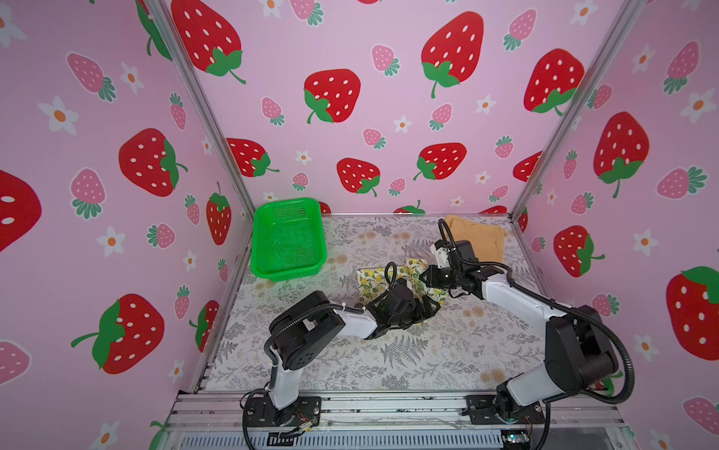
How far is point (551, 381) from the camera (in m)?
0.491
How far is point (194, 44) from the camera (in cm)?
76.9
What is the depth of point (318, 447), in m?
0.708
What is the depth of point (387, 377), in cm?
81.6
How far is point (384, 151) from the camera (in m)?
1.039
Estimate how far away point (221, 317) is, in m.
0.986
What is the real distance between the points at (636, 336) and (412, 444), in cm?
63.5
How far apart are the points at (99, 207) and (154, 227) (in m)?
0.145
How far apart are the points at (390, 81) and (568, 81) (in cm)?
55.7
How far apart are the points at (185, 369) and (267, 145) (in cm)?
77.1
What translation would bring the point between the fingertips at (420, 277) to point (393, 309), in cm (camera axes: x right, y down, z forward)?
-10.2, 6.5, -16.9
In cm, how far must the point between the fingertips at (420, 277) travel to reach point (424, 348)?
22.4
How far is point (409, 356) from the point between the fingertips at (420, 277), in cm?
24.8
